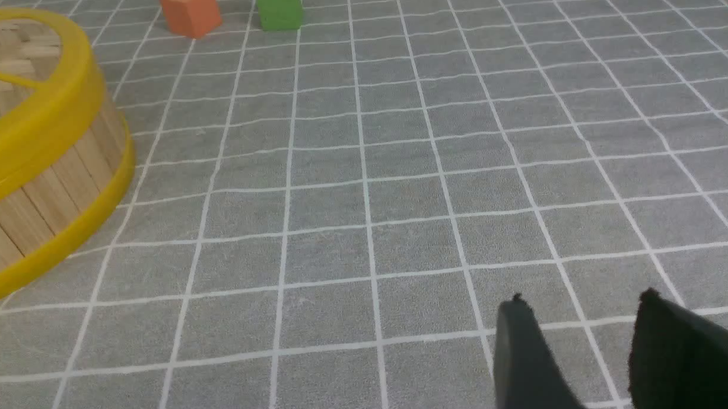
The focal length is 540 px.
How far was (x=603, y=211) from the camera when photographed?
0.967 feet

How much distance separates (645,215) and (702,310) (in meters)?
0.064

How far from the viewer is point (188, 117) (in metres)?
0.395

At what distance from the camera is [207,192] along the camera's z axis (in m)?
0.332

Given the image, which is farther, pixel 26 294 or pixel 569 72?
pixel 569 72

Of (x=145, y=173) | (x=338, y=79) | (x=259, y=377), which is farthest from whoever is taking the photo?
(x=338, y=79)

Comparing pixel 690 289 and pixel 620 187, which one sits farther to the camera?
pixel 620 187

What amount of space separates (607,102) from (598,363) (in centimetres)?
20.8

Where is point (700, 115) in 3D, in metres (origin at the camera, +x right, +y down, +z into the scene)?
(0.221, -0.059, 0.351)

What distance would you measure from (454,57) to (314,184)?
17.8cm

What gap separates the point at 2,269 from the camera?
0.278 metres

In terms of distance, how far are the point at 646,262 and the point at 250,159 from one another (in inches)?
9.42

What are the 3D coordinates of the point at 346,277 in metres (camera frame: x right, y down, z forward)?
(-0.009, 0.038, 0.275)

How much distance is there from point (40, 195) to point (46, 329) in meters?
0.068

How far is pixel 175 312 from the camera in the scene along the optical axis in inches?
10.54

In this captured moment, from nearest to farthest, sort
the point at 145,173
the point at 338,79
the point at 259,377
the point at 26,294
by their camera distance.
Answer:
the point at 259,377, the point at 26,294, the point at 145,173, the point at 338,79

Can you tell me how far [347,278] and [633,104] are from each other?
0.779ft

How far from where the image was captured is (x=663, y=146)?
0.332 metres

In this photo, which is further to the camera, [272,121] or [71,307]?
[272,121]

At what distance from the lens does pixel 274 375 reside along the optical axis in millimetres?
238

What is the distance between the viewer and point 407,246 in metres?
0.287

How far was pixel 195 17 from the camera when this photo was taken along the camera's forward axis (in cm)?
47.9

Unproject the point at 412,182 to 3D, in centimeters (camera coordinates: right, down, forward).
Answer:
(2.9, -1.3, 32.5)
